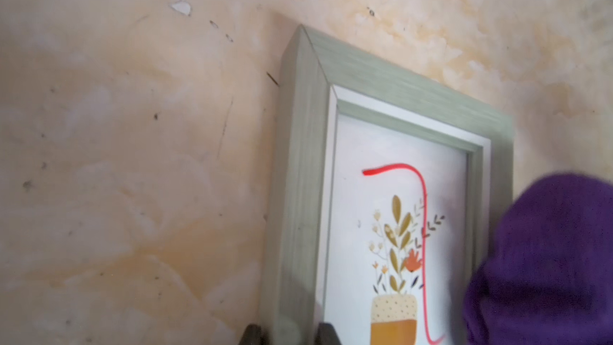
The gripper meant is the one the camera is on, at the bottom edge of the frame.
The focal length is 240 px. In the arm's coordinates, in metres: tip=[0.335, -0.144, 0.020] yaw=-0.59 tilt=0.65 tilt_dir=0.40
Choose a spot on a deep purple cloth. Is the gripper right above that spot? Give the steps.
Deep purple cloth: at (546, 291)
Where the gripper would land: (284, 336)
Error right in the image ≈ 0.109 m
Error up in the image ≈ 0.013 m
Image right, in the arm's axes = (cos(yaw), sin(yaw)) = (cos(-0.59), sin(-0.59)) = (0.831, -0.556)
Image up, in the arm's axes = (-sin(yaw), cos(yaw)) = (0.556, 0.831)
Move = error right × image right + error up × image up = 0.109 × (0.831, -0.556) + 0.013 × (0.556, 0.831) = (0.098, -0.050) m
New position = tip + move = (0.335, -0.144) + (0.098, -0.050) = (0.433, -0.194) m
Distance to move = √(0.098² + (-0.050)²) = 0.110 m
Lined up (within 0.02 m)? 0.110 ≥ 0.02, so no
